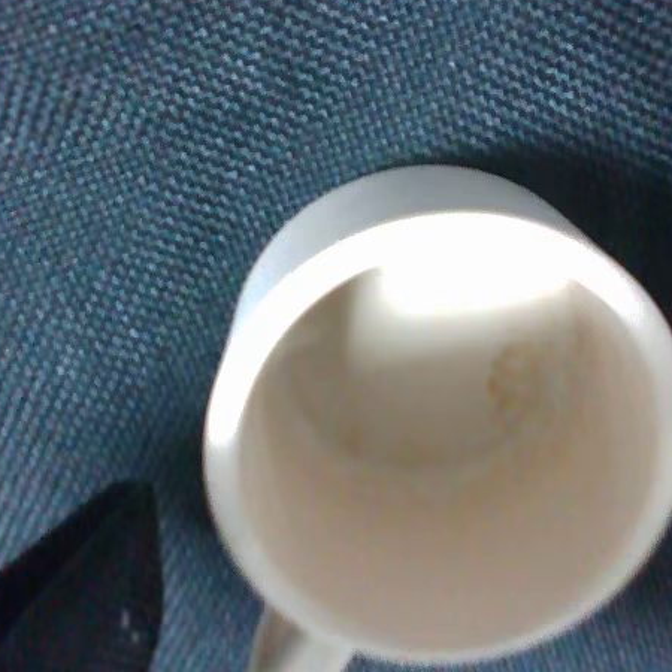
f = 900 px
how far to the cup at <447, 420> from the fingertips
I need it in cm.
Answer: 1.9 centimetres
